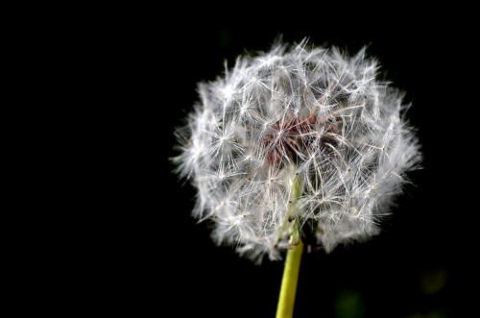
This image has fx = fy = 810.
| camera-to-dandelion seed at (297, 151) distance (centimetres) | 14.2 |
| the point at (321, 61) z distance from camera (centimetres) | 15.3 |
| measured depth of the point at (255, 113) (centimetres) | 14.8 |
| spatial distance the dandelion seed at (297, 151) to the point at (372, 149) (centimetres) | 1.5 |
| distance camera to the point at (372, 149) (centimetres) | 14.6 |
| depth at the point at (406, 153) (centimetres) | 15.2 |
